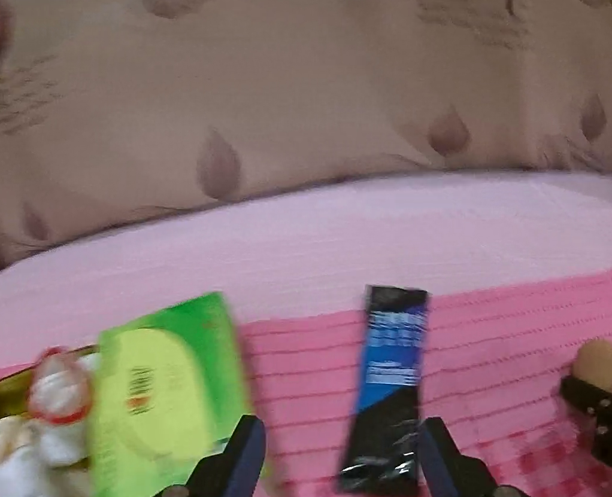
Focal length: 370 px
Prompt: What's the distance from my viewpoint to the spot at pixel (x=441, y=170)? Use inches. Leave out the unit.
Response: 18.1

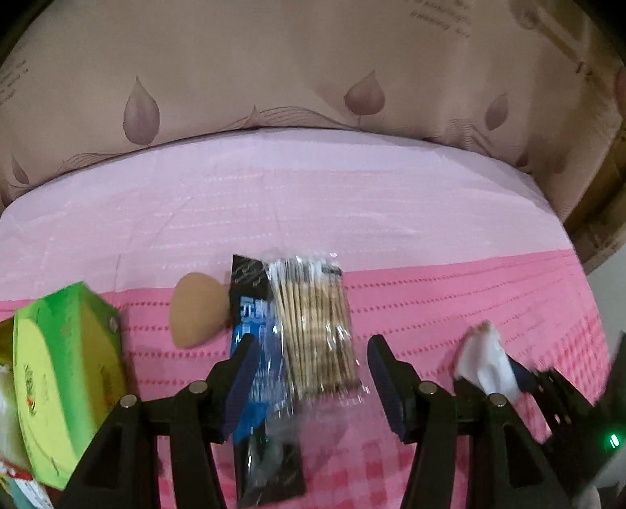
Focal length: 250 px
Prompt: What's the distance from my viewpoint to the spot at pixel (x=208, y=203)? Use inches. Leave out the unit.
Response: 8.6

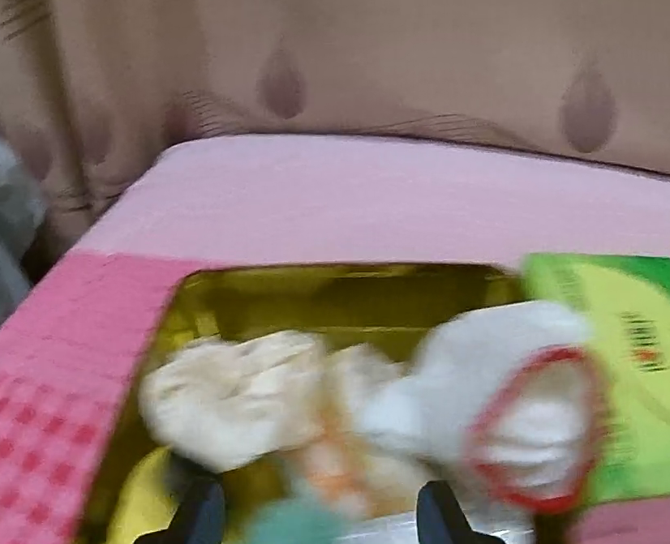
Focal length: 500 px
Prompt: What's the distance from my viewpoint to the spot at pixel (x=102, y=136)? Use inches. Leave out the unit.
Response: 18.8

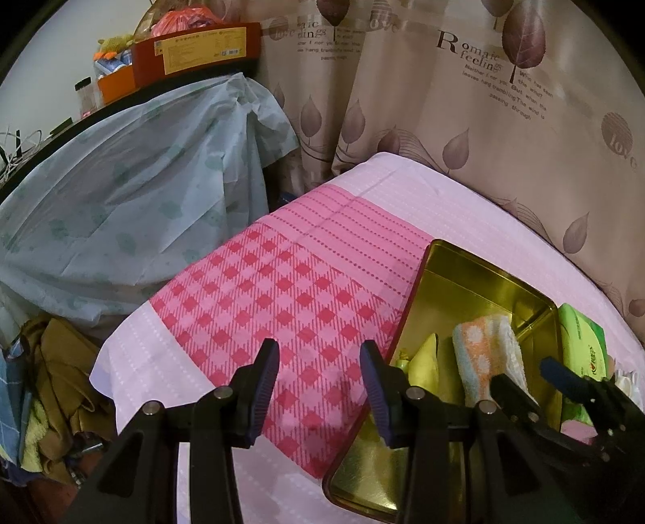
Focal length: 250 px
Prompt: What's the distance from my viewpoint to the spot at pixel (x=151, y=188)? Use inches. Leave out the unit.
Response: 19.5

